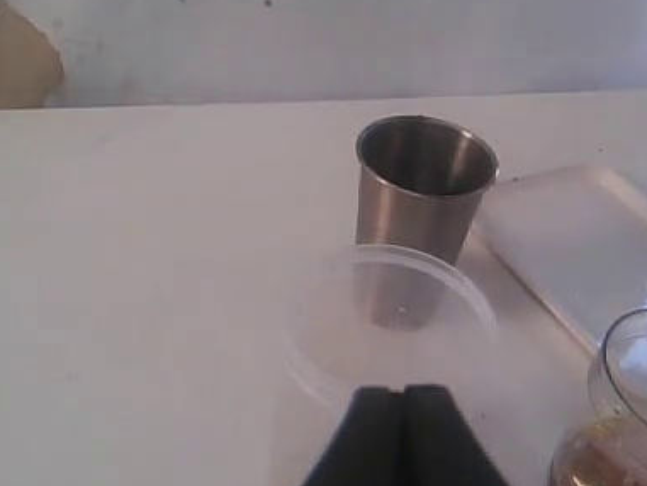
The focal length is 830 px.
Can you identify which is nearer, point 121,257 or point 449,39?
point 121,257

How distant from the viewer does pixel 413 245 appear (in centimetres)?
50.7

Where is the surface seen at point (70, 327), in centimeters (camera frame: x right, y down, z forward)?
(-15.4, 5.1, 53.2)

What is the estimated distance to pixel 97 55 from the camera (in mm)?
732

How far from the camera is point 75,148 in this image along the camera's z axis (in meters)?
0.683

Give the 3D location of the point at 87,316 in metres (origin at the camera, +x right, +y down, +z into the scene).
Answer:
(-0.147, 0.046, 0.540)

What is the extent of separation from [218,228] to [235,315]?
91 millimetres

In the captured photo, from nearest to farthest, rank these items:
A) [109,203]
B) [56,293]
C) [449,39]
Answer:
1. [56,293]
2. [109,203]
3. [449,39]

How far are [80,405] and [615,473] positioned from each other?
0.291 meters

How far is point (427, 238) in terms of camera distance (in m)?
0.501

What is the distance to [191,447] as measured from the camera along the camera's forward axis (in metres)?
0.473

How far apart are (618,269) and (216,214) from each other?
1.024 feet

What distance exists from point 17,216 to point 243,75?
26.3cm

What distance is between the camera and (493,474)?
0.298ft

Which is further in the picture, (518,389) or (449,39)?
(449,39)

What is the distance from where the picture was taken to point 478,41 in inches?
32.84

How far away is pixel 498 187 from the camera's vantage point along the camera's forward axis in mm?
708

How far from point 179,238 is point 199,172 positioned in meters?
0.086

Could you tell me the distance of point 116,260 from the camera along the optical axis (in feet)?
1.916

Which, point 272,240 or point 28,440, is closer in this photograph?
point 28,440

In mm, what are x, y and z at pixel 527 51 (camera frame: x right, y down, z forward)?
(214, -201, 860)

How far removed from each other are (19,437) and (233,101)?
1.363ft

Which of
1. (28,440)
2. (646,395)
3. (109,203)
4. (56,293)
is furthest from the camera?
(109,203)
